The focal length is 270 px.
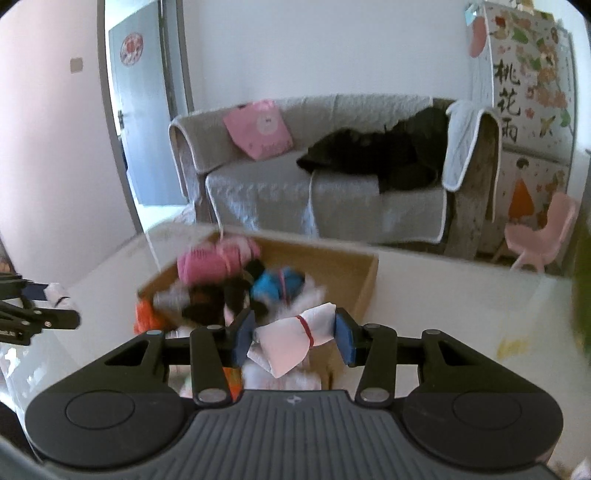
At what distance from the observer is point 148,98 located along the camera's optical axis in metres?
1.825

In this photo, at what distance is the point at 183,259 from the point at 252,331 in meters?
0.322

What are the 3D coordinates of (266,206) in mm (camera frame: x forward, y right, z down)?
(1297, -131, -221)

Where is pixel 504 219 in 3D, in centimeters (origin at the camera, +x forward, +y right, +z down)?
(103.9, 101.8, -16.2)

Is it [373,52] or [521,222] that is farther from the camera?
[373,52]

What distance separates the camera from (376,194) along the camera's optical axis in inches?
41.46

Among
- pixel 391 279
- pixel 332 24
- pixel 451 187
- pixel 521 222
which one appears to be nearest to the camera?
pixel 391 279

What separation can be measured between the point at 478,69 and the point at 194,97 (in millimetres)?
1993

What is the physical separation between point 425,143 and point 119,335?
118.1 centimetres

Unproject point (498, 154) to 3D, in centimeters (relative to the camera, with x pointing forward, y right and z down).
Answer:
(77.9, 77.4, -37.3)

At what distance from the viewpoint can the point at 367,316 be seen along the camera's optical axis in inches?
14.47

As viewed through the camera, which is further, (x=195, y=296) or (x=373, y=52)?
(x=373, y=52)

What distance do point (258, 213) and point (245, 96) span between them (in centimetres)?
103.9

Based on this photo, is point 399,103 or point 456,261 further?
point 399,103

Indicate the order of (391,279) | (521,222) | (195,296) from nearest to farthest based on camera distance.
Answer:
(195,296), (391,279), (521,222)

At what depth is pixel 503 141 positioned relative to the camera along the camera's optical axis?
2.896 feet

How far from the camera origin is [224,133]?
145.3 centimetres

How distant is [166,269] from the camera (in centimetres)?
43.4

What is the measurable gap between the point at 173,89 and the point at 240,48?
0.648 meters

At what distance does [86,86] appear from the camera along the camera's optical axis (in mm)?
1016

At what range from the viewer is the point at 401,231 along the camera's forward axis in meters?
1.086

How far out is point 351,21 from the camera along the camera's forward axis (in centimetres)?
122.3

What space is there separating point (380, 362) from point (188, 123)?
1.512m
